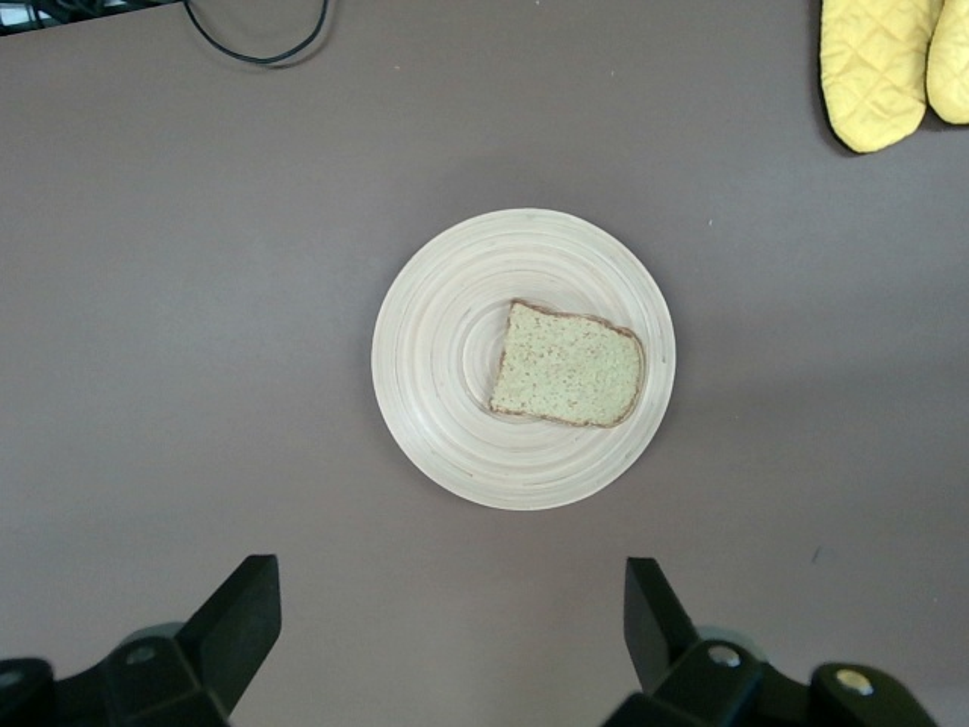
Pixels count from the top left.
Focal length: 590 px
### What two moves in the plane normal to the approach direction would put the TCP in line with the toast near x=565, y=367?
Right: 9 cm and up: 3 cm

